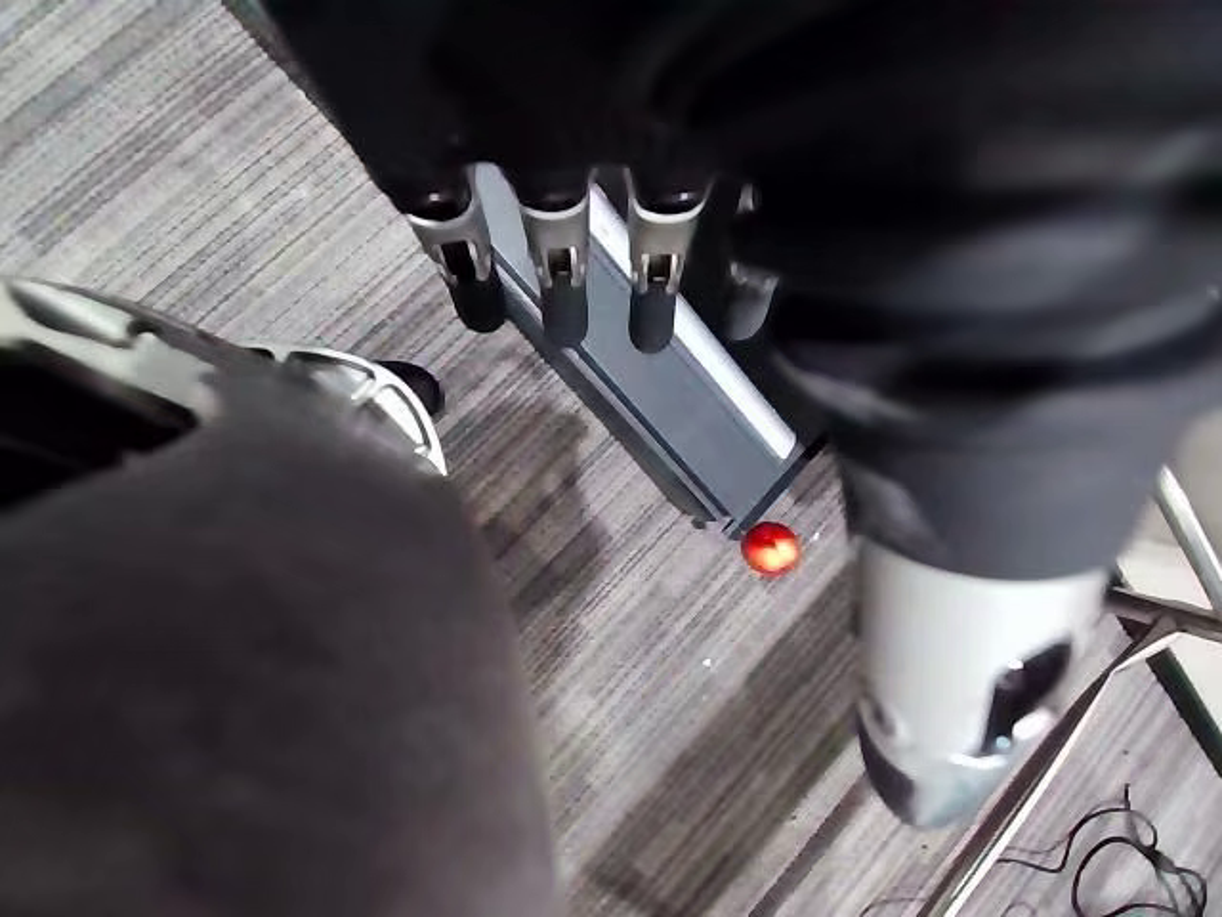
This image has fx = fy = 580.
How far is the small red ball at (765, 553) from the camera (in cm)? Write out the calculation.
Real span ~ 6.2 cm
Opposite edges: (750, 569), (791, 529)
Span in pixels = sqrt((791 - 750)**2 + (569 - 529)**2) = 57 px
Distance from the camera = focal length * real span / span in pixels = 580 * 6.2 / 57 = 63.1 cm
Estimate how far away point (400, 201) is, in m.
0.11
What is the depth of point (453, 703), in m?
0.11
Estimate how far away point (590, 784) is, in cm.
64.6
